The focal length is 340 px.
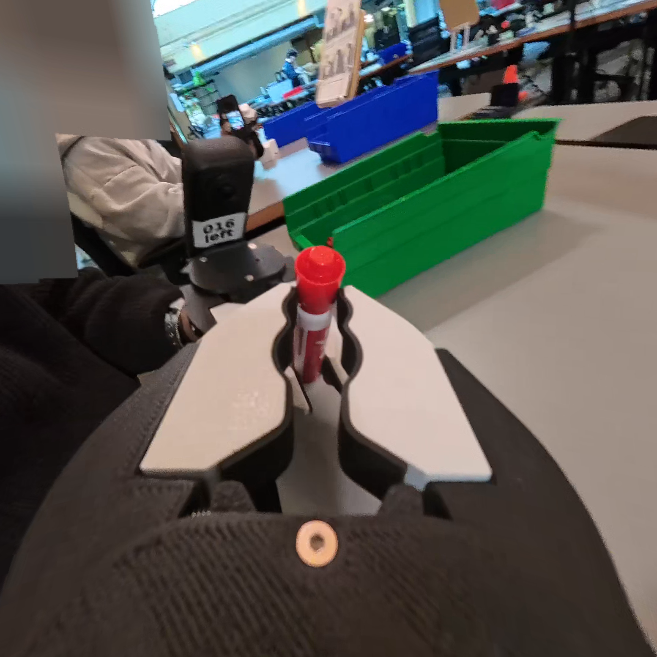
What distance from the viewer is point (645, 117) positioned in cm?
52.3

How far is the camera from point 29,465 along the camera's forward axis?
220 mm

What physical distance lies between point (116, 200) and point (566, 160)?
3.264 feet

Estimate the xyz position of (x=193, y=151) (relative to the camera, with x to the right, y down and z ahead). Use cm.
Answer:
(-8.0, -10.5, 19.1)

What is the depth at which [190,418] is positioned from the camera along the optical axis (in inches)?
2.93

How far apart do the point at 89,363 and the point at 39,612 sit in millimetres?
326

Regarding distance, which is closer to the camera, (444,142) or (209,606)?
(209,606)

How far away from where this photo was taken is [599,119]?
58.0cm

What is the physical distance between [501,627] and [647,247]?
403mm

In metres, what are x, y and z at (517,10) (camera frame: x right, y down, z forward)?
(2.369, -4.021, 4.097)

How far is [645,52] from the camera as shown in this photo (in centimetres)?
144.2

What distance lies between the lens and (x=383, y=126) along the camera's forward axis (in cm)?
76.4

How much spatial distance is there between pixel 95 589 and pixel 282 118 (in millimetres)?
1570

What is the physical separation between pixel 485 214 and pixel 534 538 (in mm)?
402

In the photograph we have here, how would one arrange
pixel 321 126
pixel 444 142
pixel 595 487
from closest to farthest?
pixel 595 487 < pixel 444 142 < pixel 321 126

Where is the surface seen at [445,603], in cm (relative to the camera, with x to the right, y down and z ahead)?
(1.5, 3.6, 4.8)

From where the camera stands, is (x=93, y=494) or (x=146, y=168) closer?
(x=93, y=494)

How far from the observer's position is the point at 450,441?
0.240ft

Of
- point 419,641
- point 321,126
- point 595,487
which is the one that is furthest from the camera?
point 321,126

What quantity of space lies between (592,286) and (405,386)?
0.312m

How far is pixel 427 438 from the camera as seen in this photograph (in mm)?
73

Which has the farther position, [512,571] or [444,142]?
[444,142]

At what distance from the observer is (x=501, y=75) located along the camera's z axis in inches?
102.83
